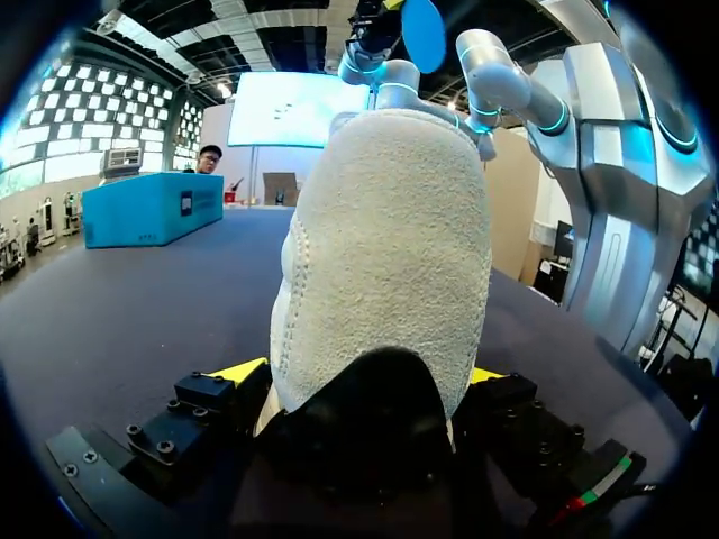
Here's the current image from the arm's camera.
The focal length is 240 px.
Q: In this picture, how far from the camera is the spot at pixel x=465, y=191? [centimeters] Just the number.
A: 6.0
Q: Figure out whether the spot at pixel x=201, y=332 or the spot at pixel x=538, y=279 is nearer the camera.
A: spot at pixel x=201, y=332
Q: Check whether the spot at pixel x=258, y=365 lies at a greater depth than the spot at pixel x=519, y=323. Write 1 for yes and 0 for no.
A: 0
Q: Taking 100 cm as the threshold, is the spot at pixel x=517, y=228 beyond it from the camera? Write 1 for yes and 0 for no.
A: 1
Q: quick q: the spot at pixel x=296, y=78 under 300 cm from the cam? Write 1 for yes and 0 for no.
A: 1
